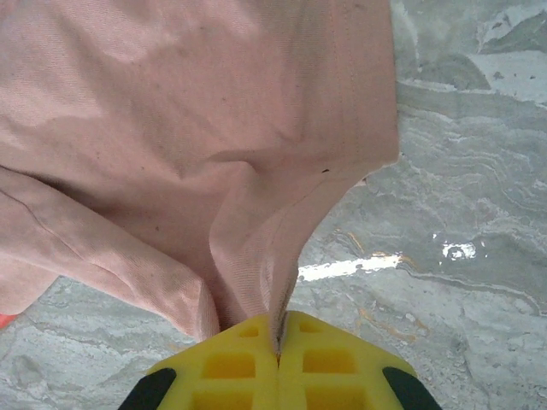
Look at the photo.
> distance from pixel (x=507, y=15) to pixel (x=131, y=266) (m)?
That's roughly 0.216 m.
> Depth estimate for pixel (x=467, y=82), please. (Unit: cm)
14.6 cm or so.
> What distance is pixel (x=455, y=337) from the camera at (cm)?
About 18.2 cm.
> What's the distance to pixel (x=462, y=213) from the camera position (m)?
Depth: 0.163 m.
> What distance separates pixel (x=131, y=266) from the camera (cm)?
I'd say 18.8 cm.
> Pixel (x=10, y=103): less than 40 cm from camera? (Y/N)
Y.
